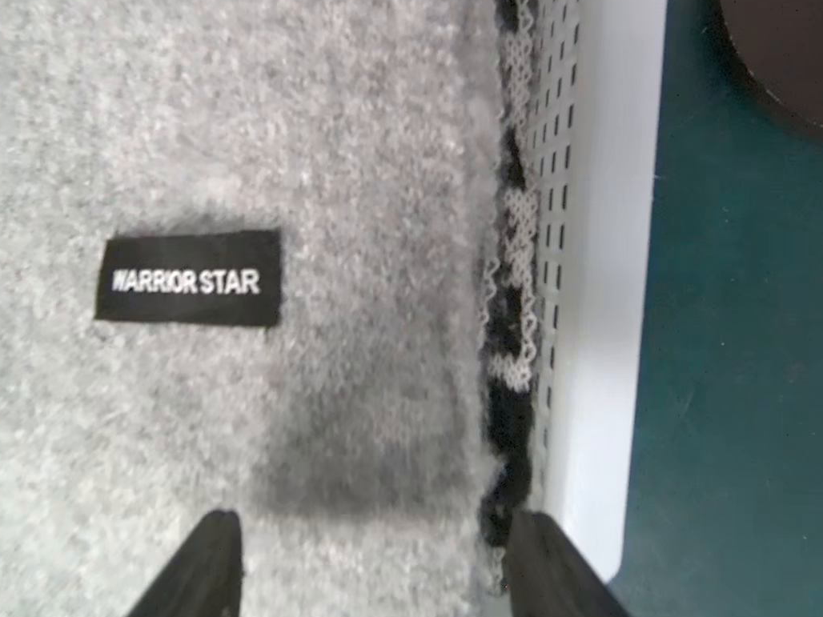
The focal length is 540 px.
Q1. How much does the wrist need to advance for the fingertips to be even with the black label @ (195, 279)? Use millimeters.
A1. About 41 millimeters

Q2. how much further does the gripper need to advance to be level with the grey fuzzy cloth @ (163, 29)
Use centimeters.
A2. About 6.9 centimeters

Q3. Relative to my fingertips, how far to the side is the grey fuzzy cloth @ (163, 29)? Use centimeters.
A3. 4.8 centimeters left

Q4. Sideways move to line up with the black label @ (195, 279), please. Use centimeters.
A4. 3.9 centimeters left

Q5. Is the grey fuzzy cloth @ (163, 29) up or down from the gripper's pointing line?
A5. Up

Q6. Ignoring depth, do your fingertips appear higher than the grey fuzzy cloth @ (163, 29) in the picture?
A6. No

